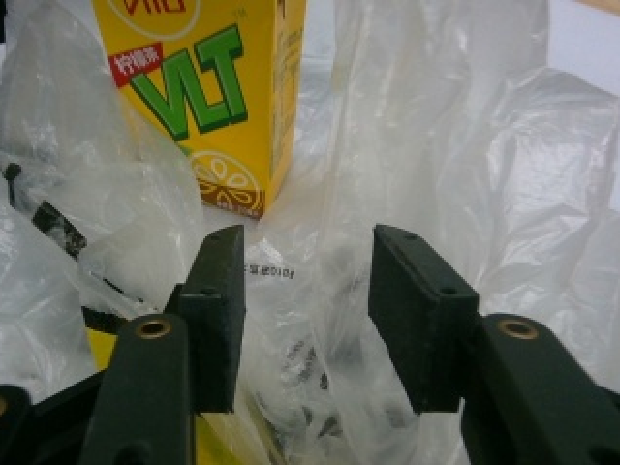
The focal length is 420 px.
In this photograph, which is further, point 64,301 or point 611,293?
point 611,293

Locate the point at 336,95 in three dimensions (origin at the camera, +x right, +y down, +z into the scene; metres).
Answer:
(0.015, -0.080, 0.249)

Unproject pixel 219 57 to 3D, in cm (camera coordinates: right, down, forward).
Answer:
(-3.0, -5.7, 13.5)

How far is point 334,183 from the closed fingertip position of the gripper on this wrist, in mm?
95

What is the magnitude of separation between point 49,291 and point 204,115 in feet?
0.280

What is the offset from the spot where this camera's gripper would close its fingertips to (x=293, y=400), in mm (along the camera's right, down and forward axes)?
(-4, 47, 23)

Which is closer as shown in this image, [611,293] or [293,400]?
[293,400]

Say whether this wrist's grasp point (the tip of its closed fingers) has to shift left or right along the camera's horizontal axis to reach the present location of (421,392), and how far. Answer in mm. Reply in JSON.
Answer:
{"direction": "right", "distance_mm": 21}

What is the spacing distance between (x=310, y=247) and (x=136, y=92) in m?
0.090

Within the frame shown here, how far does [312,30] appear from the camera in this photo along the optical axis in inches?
12.04

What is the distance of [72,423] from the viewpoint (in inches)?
2.37

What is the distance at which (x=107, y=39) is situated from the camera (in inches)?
5.45

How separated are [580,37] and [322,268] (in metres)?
0.299

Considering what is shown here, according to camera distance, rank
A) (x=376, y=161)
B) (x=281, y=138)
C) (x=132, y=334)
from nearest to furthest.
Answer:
(x=132, y=334), (x=281, y=138), (x=376, y=161)

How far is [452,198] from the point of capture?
203 mm

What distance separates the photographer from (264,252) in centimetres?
17.0

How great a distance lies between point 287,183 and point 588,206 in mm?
139

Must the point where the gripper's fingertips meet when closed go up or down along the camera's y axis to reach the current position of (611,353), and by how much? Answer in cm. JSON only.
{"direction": "down", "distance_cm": 3.7}

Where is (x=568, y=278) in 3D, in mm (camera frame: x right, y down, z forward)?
(104, 19, 180)

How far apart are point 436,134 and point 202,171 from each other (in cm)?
12.9

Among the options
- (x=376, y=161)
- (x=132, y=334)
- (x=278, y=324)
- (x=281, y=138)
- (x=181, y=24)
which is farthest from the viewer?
(x=376, y=161)

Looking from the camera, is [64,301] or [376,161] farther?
[376,161]

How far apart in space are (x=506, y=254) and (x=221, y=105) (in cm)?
13.1

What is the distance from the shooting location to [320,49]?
28.8 cm

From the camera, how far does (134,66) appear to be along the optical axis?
0.145 meters

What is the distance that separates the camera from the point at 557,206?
20.3cm

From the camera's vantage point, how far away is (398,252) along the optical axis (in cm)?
9.1
